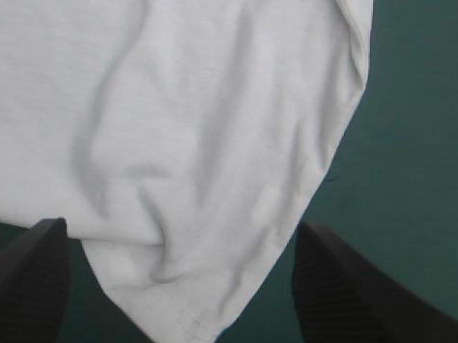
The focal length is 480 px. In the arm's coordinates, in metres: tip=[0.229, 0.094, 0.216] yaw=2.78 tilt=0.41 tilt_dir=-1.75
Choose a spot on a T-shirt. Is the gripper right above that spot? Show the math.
T-shirt: pixel (148, 81)
Spot straight below the gripper: (197, 200)
Offset right in the image ≈ -0.027 m
Offset up in the image ≈ 0.063 m
Image right, in the arm's axes = (cos(yaw), sin(yaw)) = (cos(2.78), sin(2.78)) = (-0.935, 0.354)
Image up, in the arm's axes = (-sin(yaw), cos(yaw)) = (-0.354, -0.935)
Move = offset right × image right + offset up × image up = -0.027 × (-0.935, 0.354) + 0.063 × (-0.354, -0.935) = (0.003, -0.068) m
Goal = tip + move = (0.229, 0.094) + (0.003, -0.068) = (0.232, 0.026) m
Distance to move = √(0.003² + (-0.068)²) = 0.068 m
Lined up (within 0.02 m)? 0.068 ≥ 0.02, so no
